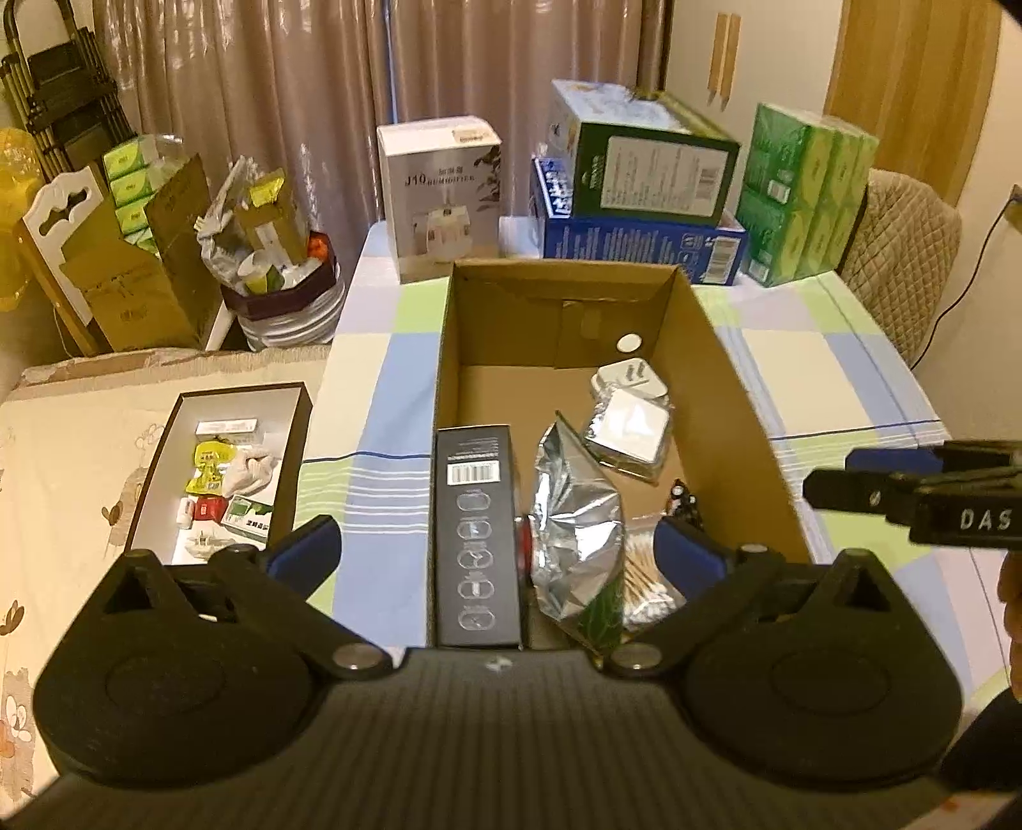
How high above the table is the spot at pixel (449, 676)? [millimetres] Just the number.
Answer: 278
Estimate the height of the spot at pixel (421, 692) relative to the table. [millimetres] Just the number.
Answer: 280
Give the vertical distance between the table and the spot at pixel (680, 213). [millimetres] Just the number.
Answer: 107
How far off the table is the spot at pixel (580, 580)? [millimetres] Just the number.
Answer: 73
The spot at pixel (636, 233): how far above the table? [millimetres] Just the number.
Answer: 74
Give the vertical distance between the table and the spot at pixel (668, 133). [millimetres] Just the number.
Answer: 211
